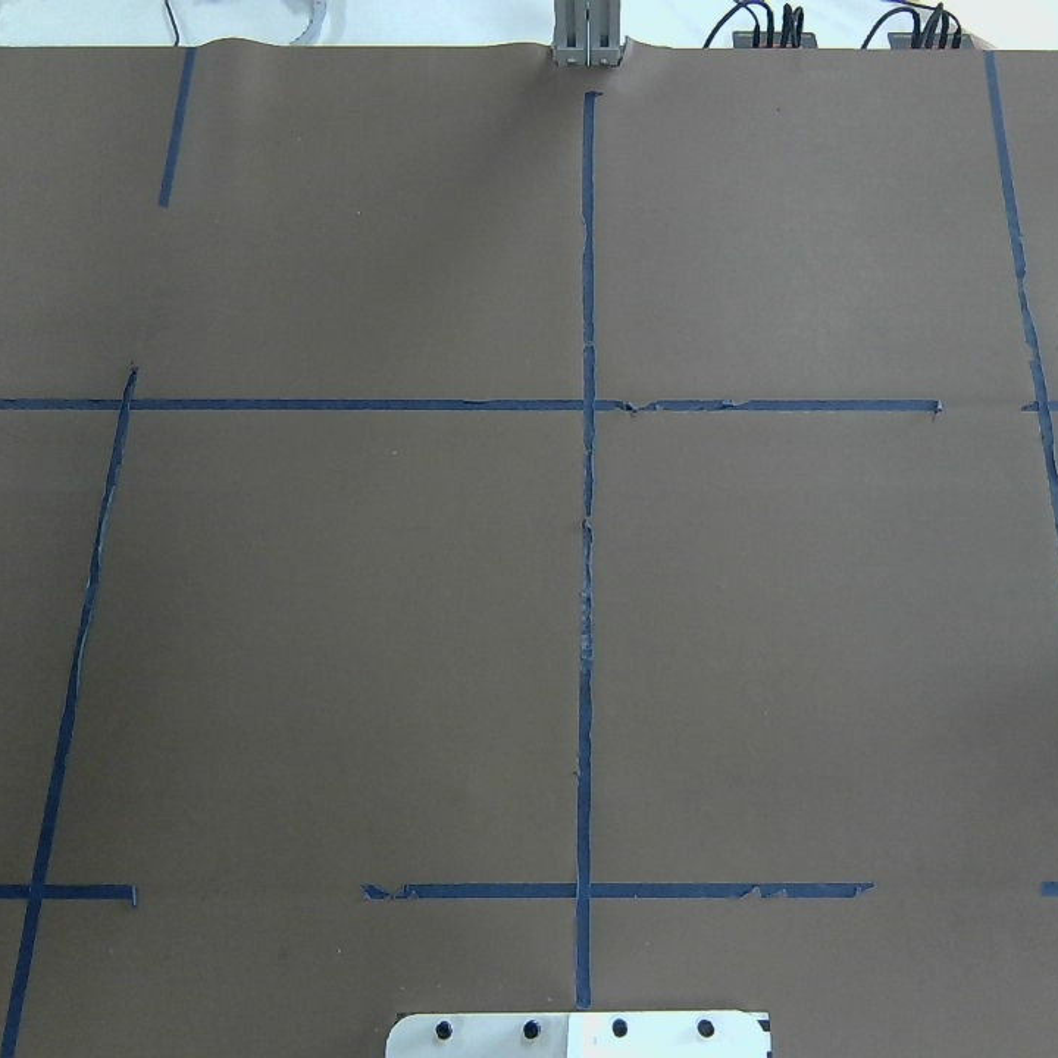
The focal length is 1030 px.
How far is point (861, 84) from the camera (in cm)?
102.7
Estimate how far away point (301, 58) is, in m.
1.034
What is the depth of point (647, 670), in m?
0.819
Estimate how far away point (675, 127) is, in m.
1.009
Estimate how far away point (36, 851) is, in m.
0.763
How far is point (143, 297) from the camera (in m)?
0.931
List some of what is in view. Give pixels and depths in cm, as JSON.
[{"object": "white pedestal column with base", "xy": [501, 1033], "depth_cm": 71.0}, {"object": "aluminium frame post", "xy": [585, 33], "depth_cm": 99.0}]
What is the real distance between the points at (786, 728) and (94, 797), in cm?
53.0
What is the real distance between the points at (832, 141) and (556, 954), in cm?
77.2
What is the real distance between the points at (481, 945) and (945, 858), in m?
0.348
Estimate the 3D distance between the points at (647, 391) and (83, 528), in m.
0.487
